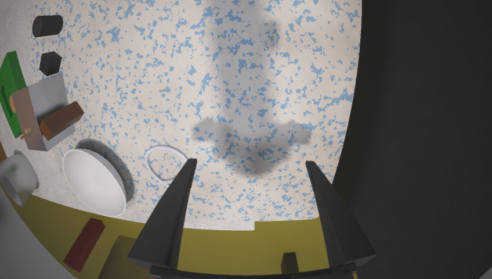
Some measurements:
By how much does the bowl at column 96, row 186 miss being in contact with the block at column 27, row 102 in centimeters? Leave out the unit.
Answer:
2
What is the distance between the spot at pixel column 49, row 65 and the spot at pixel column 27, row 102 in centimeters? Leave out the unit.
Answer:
6
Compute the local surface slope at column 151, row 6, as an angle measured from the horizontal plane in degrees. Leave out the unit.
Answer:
0
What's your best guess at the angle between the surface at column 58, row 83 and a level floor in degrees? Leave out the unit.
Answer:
90
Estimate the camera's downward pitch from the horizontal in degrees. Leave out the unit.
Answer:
63
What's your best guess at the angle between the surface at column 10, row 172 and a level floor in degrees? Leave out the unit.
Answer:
88
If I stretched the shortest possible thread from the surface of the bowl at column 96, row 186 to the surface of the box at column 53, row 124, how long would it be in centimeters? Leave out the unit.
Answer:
3
